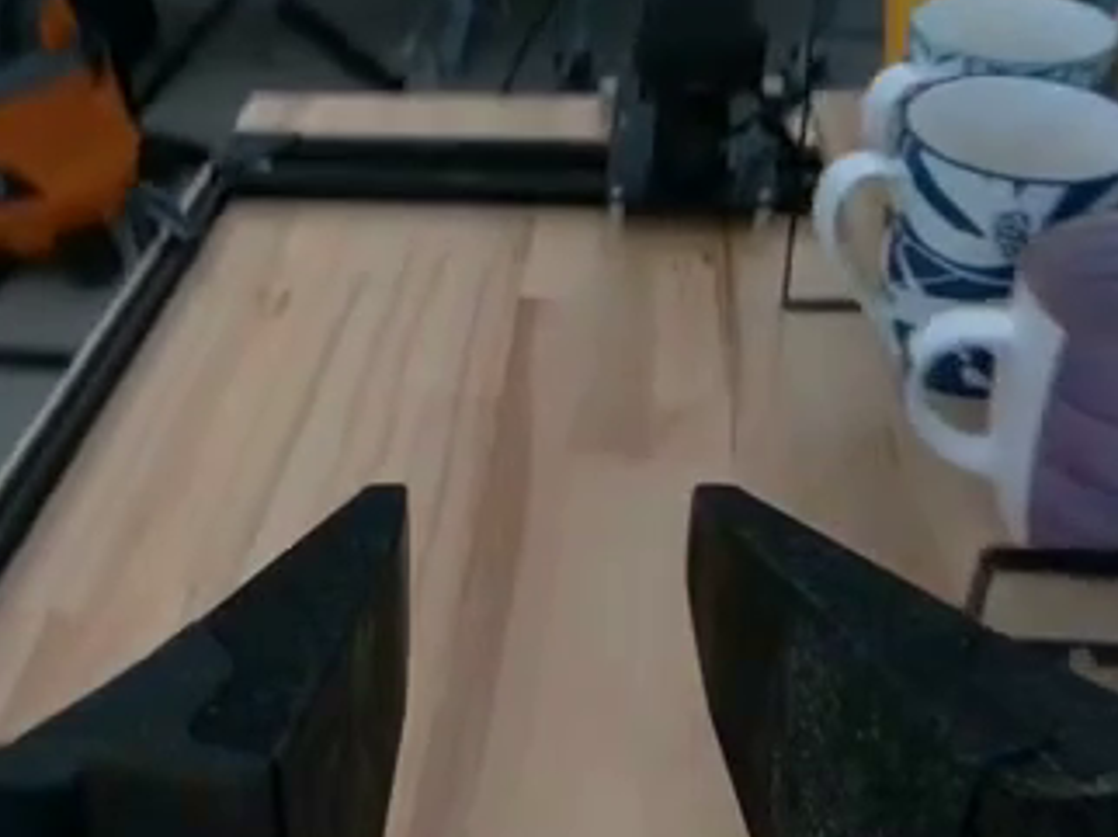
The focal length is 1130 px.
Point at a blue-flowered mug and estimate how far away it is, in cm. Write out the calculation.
Location: (1032, 32)
Opposite edges: (870, 85), (1110, 14)
Size in the image = √((1110 - 870)² + (85 - 14)²) = 250 px
Actual size ≈ 10.9 cm
Depth = focal length × actual size / size in the image = 1130 × 10.9 / 250 = 49.3 cm
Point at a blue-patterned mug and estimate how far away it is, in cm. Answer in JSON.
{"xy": [1025, 151], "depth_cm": 39.8}
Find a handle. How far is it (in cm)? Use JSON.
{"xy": [970, 324], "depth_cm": 35.3}
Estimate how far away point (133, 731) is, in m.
0.061
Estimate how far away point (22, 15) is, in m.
2.263
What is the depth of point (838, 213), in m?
0.426
